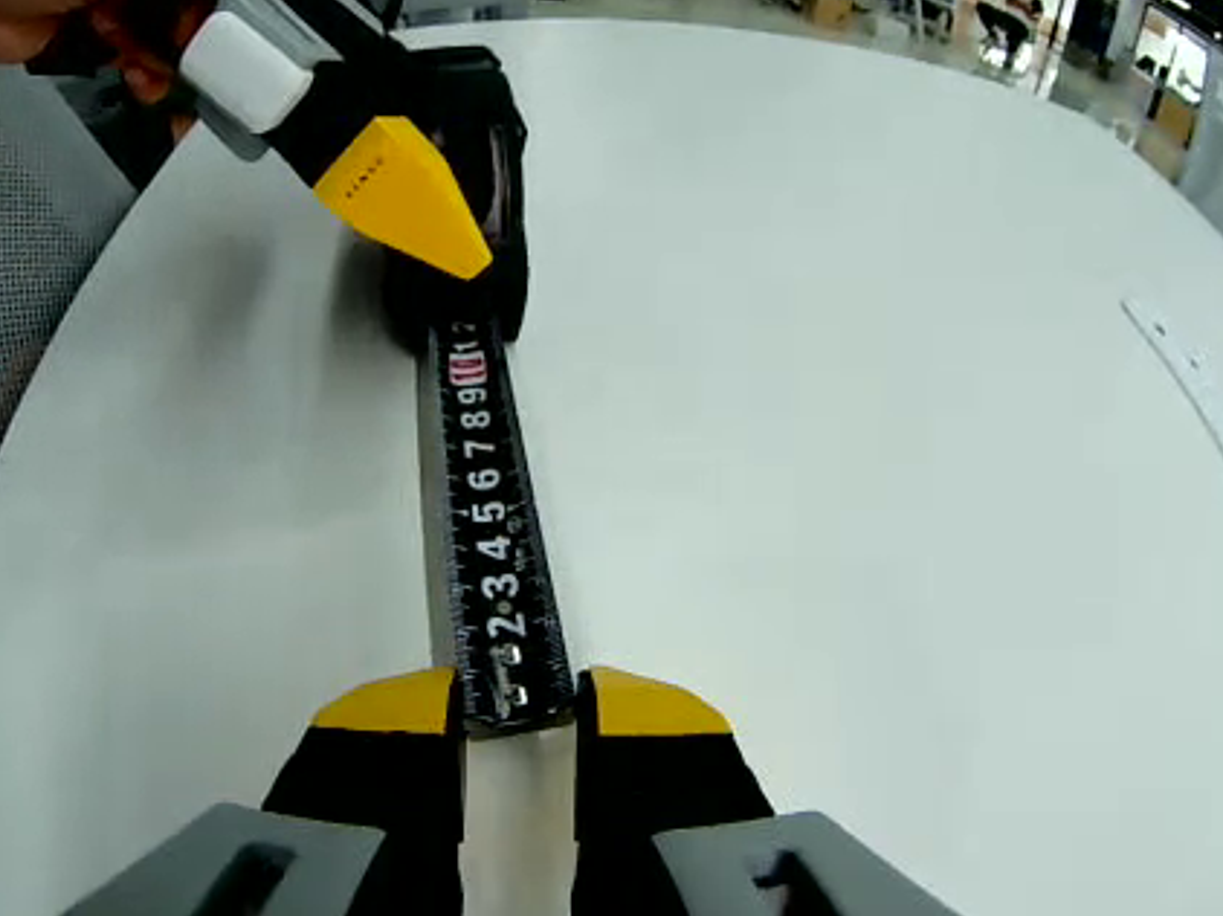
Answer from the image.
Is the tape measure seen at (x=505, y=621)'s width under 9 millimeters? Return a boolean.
False
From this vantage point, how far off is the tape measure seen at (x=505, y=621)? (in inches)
5 inches or so.
